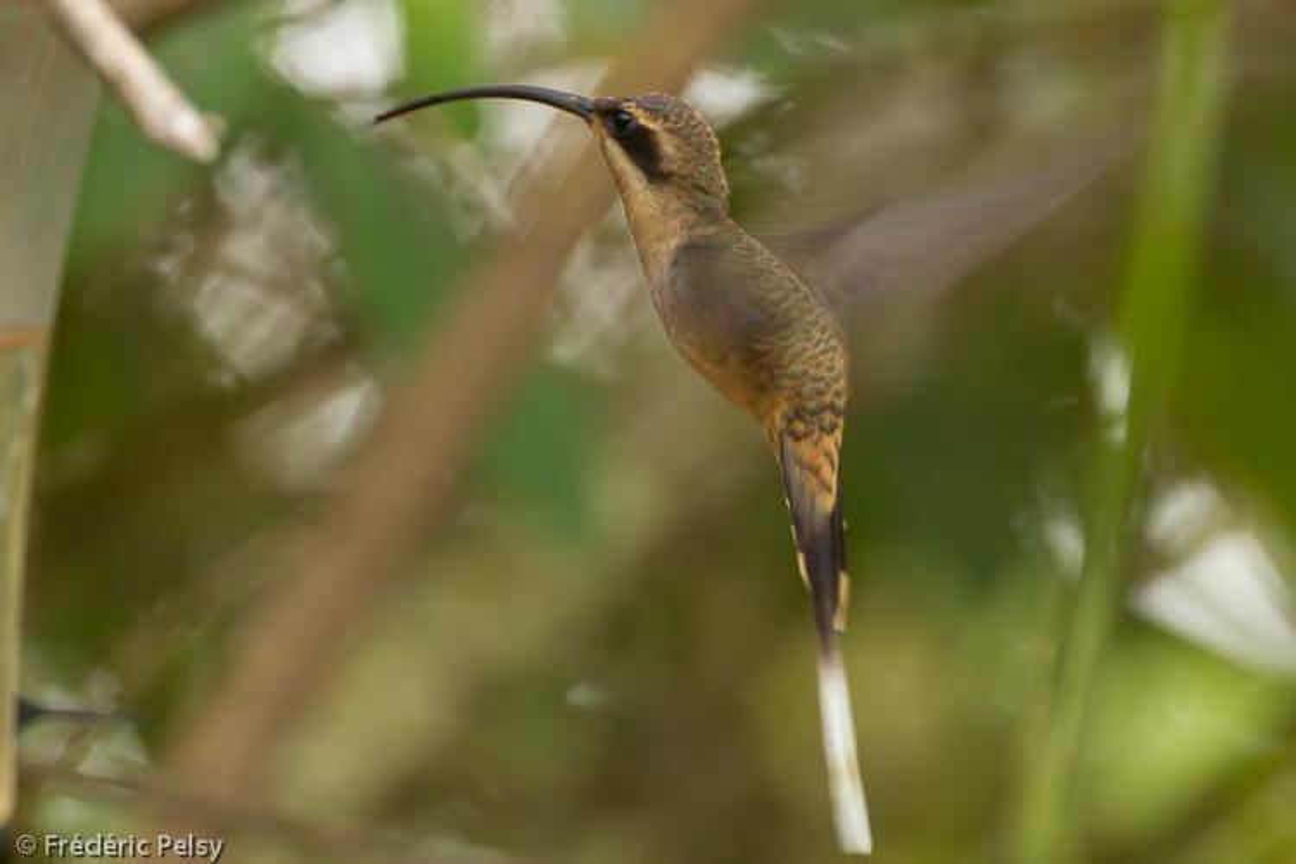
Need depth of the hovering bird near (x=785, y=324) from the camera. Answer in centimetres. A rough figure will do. 64
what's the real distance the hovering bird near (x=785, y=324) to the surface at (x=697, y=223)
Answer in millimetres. 32
